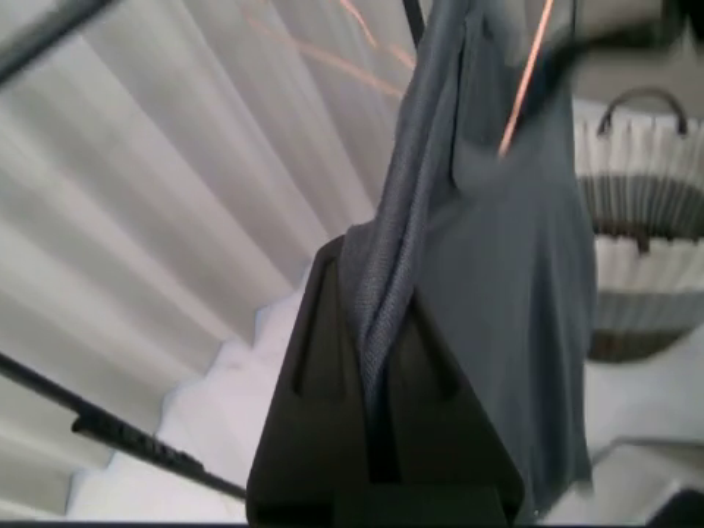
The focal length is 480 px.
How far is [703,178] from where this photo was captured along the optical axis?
0.947m

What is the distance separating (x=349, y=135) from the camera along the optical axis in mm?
1422

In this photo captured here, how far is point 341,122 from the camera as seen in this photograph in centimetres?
137.3

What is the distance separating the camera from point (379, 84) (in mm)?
1393

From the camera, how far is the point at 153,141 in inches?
42.61

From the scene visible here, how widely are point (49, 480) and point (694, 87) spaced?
2231mm

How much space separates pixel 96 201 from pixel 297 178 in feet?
1.809

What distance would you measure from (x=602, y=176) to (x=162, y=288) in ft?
3.729

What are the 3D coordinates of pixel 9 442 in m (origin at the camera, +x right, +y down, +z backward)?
(-0.959, 0.501, -1.237)

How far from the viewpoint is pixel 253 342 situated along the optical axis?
154.0 centimetres

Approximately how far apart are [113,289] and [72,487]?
0.729m

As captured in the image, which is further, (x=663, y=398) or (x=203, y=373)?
(x=203, y=373)

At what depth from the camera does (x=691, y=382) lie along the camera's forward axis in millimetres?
1060

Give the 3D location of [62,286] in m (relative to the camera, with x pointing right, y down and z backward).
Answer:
(-0.718, 0.057, -1.113)

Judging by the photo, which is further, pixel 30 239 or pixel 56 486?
pixel 56 486

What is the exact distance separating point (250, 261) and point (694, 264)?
1.078 meters

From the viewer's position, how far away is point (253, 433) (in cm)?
135.1

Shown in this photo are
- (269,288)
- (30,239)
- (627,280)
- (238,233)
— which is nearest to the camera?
(627,280)

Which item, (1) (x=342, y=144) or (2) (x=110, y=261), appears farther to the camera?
(1) (x=342, y=144)

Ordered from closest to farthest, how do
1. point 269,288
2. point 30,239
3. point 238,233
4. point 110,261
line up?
point 30,239 → point 110,261 → point 238,233 → point 269,288

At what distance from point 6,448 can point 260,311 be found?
0.830m

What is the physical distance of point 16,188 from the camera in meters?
0.949

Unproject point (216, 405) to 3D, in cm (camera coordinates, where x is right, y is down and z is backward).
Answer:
(-42.5, 44.4, -144.7)
